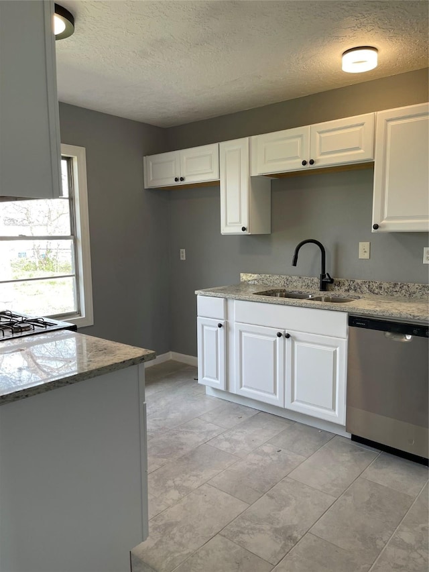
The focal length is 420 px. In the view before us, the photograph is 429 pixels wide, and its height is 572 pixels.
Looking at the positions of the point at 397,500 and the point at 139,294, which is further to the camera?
the point at 139,294

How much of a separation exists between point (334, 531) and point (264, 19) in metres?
2.47

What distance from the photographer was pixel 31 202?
3367 millimetres

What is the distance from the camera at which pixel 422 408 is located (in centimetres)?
238

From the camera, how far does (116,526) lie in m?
1.62

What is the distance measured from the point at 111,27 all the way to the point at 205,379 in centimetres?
251

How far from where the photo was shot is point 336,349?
2705 mm

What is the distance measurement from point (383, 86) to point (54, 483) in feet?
10.1

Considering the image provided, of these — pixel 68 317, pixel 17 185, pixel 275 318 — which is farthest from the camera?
pixel 68 317

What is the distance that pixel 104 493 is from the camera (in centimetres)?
157

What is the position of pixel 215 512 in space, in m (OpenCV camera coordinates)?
(0.00, 1.11, 2.07)

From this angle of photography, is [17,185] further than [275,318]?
No

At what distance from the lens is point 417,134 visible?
2.54 metres

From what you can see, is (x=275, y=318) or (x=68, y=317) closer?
(x=275, y=318)

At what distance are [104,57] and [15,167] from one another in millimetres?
1526

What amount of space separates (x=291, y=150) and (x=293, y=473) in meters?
2.15

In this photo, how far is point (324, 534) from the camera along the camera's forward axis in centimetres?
191

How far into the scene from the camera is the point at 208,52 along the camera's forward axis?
8.14ft

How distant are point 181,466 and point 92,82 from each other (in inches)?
102

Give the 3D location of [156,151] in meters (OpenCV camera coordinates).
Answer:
(-0.57, -1.33, 4.18)

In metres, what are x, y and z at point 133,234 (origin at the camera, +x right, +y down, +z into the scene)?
(-0.77, -0.49, 4.03)

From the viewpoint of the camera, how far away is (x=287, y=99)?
338 cm

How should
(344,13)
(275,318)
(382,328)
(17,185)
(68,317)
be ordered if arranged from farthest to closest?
(68,317) > (275,318) > (382,328) > (344,13) > (17,185)
